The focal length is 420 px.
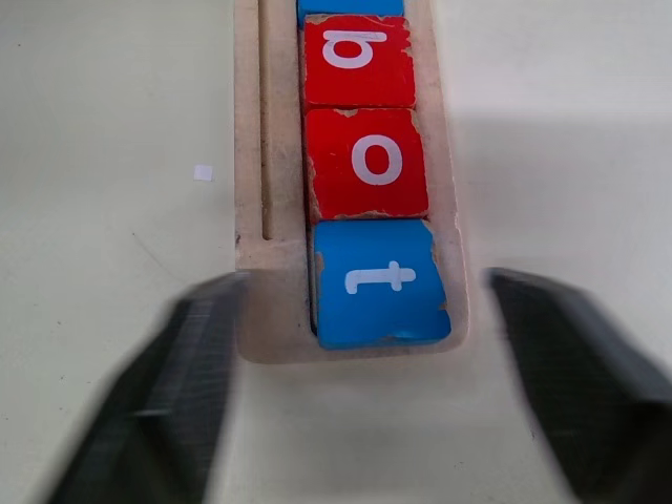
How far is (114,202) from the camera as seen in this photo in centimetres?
11.4

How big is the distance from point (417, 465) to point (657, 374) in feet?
0.200

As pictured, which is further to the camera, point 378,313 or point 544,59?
point 544,59

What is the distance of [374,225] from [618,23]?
116 mm

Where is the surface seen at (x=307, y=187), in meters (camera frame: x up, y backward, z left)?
(0.018, -0.115, 0.007)

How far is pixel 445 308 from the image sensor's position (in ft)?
0.328

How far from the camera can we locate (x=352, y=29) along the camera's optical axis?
119 millimetres

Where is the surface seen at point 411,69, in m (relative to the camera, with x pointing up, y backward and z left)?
(0.052, -0.117, -0.023)

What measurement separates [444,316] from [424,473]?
0.040 metres

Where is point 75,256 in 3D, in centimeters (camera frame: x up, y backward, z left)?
(-0.1, -11.1, 6.9)

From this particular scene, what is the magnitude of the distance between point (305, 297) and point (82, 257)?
0.202 ft

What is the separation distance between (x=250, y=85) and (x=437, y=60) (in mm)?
56

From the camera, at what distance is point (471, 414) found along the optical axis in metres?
0.106

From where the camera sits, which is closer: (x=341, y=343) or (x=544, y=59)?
(x=341, y=343)

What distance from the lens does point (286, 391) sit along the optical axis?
0.342 feet

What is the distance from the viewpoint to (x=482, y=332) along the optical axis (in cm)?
11.0

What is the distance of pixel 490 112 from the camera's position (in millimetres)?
127

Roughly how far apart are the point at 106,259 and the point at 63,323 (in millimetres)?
20

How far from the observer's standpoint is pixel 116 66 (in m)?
0.123

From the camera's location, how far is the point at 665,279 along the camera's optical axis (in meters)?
0.118
